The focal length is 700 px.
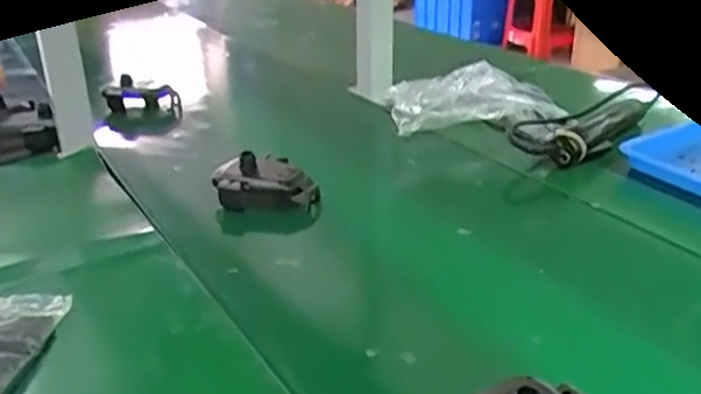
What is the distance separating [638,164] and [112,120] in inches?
30.90

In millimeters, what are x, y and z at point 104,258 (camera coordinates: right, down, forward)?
(-234, 58, 661)

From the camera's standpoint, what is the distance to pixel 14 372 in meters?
0.481

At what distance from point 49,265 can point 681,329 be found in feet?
1.753

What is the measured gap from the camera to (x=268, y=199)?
76.5 centimetres

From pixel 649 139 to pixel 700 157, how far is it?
0.063m

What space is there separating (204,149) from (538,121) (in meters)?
0.534

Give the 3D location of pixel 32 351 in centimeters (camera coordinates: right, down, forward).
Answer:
(-22.5, 10.9, 49.2)

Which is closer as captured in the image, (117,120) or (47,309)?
(47,309)

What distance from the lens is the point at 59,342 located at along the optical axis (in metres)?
0.540

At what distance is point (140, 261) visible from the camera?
64.7 centimetres

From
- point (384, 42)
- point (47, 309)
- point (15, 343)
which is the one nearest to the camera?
point (15, 343)

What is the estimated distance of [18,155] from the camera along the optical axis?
0.824m

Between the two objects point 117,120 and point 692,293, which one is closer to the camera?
point 692,293

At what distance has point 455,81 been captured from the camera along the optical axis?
37.27 inches

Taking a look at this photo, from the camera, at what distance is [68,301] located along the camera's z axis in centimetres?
55.7

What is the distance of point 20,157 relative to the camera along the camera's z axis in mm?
833

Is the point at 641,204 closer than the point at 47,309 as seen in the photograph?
No

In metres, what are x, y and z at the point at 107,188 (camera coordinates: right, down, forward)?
(-0.283, -0.010, 0.812)

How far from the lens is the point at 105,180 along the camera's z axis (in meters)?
0.812

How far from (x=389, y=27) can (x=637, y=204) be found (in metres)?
0.480

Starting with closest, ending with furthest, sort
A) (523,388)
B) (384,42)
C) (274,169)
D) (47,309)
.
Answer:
(523,388) → (47,309) → (274,169) → (384,42)

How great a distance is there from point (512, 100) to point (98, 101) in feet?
1.957
